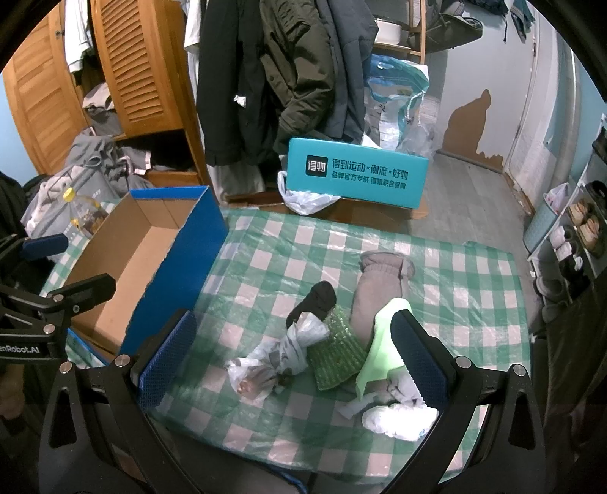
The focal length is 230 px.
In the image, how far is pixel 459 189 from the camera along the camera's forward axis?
108.4 centimetres

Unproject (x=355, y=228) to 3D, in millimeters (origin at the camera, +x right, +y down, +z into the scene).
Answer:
(112, -31, 415)

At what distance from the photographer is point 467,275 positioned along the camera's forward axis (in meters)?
0.34

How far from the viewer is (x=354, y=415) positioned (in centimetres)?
23.2

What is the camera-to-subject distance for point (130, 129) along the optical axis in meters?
0.75

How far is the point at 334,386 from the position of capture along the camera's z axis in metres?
0.26

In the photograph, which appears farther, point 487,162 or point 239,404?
point 487,162

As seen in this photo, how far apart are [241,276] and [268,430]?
0.24m

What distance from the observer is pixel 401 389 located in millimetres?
219

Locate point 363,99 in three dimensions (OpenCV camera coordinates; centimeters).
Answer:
(15.4, -32.3, 43.0)

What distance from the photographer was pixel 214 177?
813mm

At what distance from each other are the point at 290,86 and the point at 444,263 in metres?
0.58

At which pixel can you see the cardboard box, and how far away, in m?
(125, 258), 0.412 m

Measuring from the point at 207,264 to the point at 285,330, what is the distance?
16.9 cm

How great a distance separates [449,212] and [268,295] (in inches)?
41.22

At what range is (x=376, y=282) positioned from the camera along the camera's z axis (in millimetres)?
314

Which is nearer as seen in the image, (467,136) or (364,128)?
(364,128)
